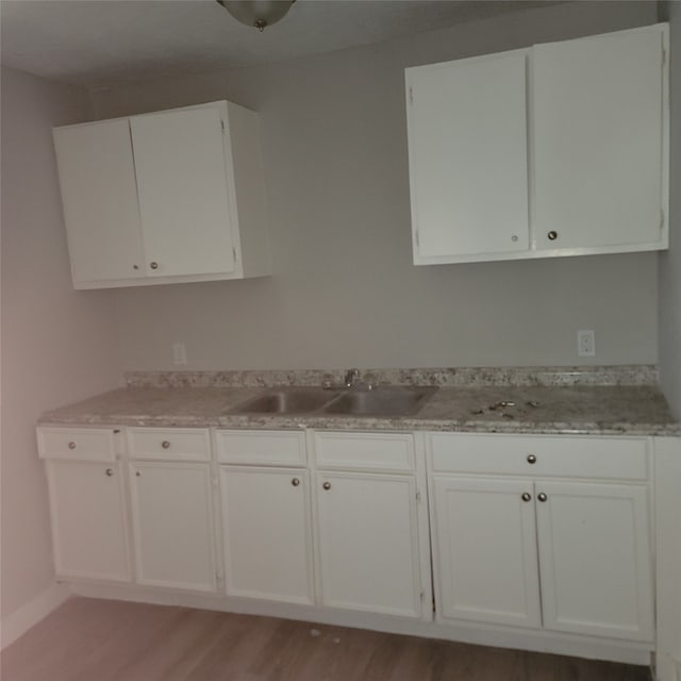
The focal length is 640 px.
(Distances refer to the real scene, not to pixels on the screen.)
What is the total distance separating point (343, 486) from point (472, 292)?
101 centimetres

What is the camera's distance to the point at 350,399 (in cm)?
292

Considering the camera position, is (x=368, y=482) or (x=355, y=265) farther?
(x=355, y=265)

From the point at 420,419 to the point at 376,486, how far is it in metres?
0.32

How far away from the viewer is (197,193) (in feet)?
9.20

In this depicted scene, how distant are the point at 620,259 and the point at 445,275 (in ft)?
2.34

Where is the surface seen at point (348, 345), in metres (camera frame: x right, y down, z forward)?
(0.04, 0.02, 3.03)

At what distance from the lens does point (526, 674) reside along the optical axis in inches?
90.1

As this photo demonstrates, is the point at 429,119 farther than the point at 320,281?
No

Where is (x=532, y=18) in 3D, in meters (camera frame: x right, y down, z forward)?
(0.77, -1.30, 2.60)

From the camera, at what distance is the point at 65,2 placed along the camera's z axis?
2.20 meters

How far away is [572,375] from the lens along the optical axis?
2688mm

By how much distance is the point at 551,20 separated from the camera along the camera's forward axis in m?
2.58

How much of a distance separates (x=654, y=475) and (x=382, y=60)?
6.55ft

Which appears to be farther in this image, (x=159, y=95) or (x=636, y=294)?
(x=159, y=95)

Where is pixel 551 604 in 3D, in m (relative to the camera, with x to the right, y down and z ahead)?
(0.74, 0.93, 2.27)

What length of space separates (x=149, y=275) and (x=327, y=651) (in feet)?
5.78

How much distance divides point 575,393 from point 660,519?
0.62m

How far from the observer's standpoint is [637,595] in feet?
7.09

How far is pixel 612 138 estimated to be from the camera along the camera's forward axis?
2.24 meters

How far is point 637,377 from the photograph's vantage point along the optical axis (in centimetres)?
262
